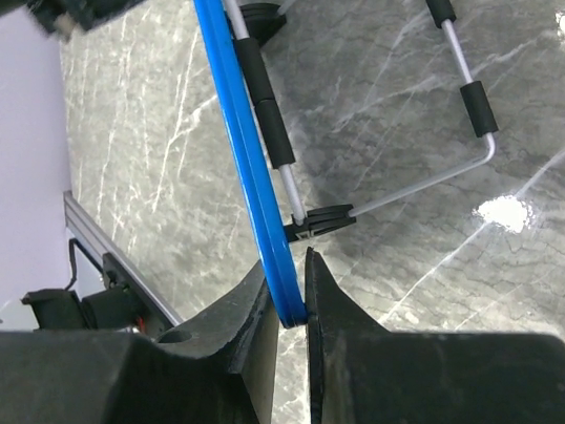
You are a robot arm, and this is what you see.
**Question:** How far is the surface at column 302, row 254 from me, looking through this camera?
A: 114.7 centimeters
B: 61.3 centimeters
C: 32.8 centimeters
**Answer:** C

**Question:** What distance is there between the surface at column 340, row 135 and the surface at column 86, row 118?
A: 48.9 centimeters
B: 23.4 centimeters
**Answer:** A

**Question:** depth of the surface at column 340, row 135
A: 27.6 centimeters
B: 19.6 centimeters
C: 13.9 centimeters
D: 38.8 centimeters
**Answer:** A

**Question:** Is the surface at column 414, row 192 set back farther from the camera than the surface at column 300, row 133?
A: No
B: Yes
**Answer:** A

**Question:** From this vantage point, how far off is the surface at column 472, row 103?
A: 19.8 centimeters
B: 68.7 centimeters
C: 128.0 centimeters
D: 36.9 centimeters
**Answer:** A

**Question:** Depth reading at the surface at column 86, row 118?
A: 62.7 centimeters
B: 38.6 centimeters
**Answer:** A

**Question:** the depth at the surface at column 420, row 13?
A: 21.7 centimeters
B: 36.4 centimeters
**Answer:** A

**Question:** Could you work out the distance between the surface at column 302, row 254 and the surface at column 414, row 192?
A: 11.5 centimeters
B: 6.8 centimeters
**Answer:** A

